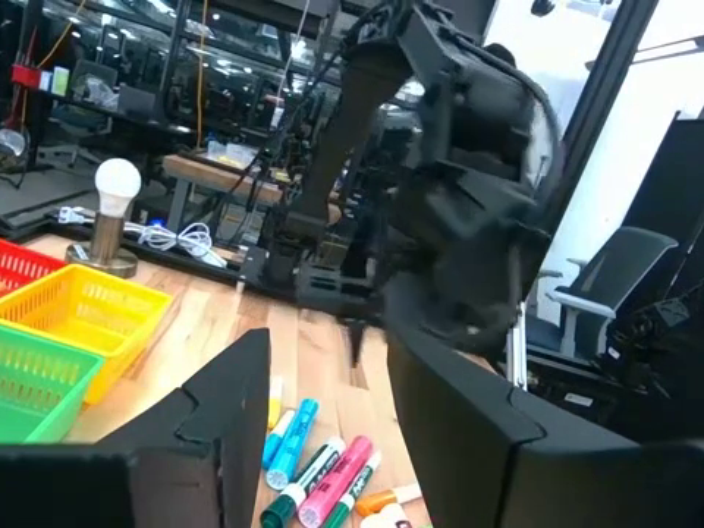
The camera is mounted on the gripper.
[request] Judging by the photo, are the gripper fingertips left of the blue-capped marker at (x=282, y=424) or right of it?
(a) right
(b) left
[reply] a
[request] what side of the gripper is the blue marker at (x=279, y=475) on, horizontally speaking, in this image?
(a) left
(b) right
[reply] a
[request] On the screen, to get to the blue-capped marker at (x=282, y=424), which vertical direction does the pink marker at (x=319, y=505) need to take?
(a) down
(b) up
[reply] b
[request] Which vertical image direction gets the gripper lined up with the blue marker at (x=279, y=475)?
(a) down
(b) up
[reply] a
